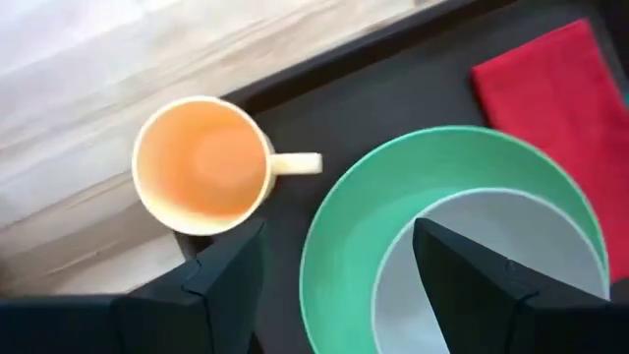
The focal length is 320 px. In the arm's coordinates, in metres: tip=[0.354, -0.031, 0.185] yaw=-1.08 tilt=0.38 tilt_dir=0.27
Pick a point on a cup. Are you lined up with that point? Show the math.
Cup: pixel (208, 165)
Where the gripper would land: (312, 206)
Gap right in the picture ≈ -0.091 m
Gap up in the picture ≈ 0.036 m
Picture right, in the arm's axes = (cos(yaw), sin(yaw)) = (cos(-1.08), sin(-1.08)) = (0.471, -0.882)
Picture up, in the arm's axes = (-sin(yaw), cos(yaw)) = (0.882, 0.471)
Move = gap right × picture right + gap up × picture up = -0.091 × (0.471, -0.882) + 0.036 × (0.882, 0.471) = (-0.011, 0.097) m
Target = tip + move = (0.354, -0.031) + (-0.011, 0.097) = (0.343, 0.066) m
Distance to move = √((-0.011)² + 0.097²) = 0.098 m
Lined up (within 0.02 m)? 0.098 ≥ 0.02, so no
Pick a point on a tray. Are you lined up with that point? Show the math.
Tray: pixel (403, 65)
Where the gripper would land: (312, 206)
Gap right in the picture ≈ 0.082 m
Gap up in the picture ≈ 0.126 m
Picture right, in the arm's axes = (cos(yaw), sin(yaw)) = (cos(-1.08), sin(-1.08)) = (0.471, -0.882)
Picture up, in the arm's axes = (-sin(yaw), cos(yaw)) = (0.882, 0.471)
Move = gap right × picture right + gap up × picture up = 0.082 × (0.471, -0.882) + 0.126 × (0.882, 0.471) = (0.150, -0.013) m
Target = tip + move = (0.354, -0.031) + (0.150, -0.013) = (0.504, -0.044) m
Distance to move = √(0.150² + (-0.013)²) = 0.151 m
Lined up (within 0.02 m)? 0.151 ≥ 0.02, so no
